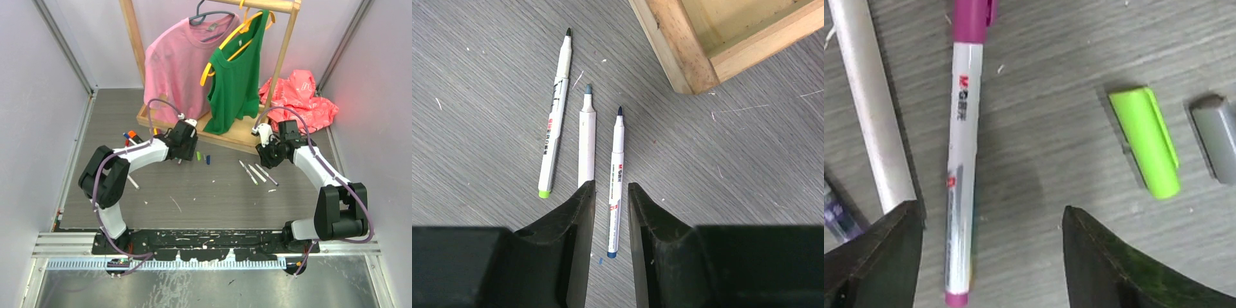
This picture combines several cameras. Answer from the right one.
How far ahead, along the approach direction, is the green cap located at (1147, 141) from the gripper fingers?
About 23 mm along the axis.

Gripper aimed at the pen located at (963, 172), within 25 mm? Yes or no?
Yes

How much lateral travel brings the tool tip in line with the green cap located at (1147, 141)?
About 53 mm to the right, I think.

The pen located at (963, 172): still ahead of the fingertips after they advance 30 mm in the direction they face? Yes or no?
No

